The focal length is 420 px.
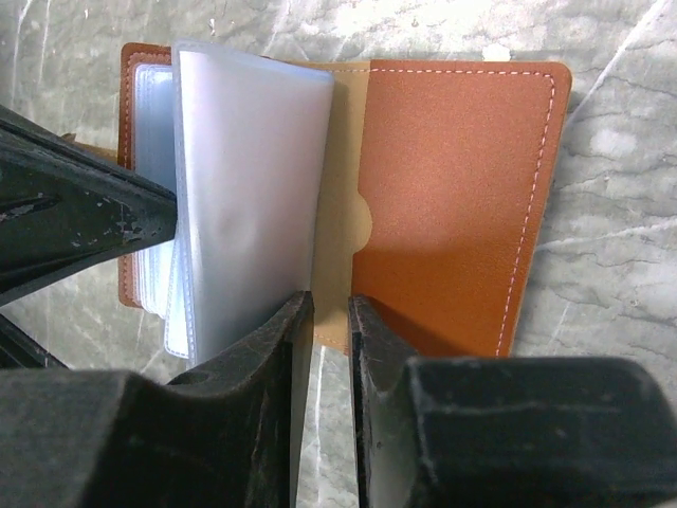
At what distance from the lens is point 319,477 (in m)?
0.182

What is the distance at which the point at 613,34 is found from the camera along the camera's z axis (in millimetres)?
104

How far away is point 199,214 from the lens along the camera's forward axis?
0.119 metres

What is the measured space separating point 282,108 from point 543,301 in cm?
9.6

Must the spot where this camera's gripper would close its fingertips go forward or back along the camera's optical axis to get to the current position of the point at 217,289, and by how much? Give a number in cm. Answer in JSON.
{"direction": "back", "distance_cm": 2.2}

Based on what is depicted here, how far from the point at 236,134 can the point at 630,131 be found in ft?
0.344

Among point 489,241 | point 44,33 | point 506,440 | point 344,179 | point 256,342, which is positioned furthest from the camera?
point 44,33

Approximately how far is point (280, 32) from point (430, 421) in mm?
157

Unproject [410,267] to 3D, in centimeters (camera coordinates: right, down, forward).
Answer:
(2.1, 0.5, 13.3)

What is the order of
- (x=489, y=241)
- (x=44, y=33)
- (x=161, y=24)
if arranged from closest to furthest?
(x=489, y=241), (x=161, y=24), (x=44, y=33)

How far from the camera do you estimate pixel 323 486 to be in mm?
181

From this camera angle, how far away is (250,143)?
0.120 m

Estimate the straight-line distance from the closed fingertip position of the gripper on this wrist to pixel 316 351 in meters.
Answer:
0.033

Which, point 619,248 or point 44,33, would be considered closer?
point 619,248

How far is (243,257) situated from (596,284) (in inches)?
4.03

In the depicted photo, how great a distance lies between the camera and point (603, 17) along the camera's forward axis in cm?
10.4

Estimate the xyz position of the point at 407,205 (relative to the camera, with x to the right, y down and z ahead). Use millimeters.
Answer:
(19, -14, 130)

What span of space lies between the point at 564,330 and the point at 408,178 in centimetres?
6.4

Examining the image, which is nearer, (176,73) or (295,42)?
(176,73)

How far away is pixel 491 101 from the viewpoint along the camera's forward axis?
4.32 inches

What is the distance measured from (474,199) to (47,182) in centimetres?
11.9

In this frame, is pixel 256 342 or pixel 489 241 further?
pixel 489 241

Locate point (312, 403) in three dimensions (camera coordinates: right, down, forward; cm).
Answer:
(-1.4, 6.5, 17.6)

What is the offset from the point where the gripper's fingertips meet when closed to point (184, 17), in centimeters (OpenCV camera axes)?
(-6.6, -11.7, 2.7)

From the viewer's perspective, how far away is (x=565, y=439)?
0.098 feet

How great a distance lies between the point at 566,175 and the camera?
114 mm

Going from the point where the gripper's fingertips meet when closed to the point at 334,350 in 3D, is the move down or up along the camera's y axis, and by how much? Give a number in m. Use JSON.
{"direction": "down", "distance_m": 0.023}
